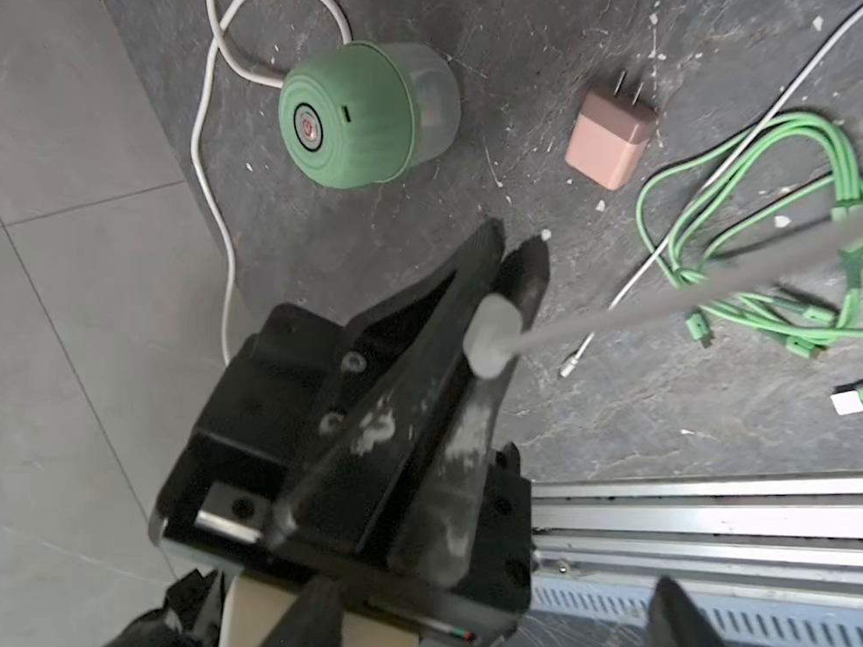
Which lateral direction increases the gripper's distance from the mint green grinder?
Right
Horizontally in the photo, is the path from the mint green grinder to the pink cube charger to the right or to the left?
Right
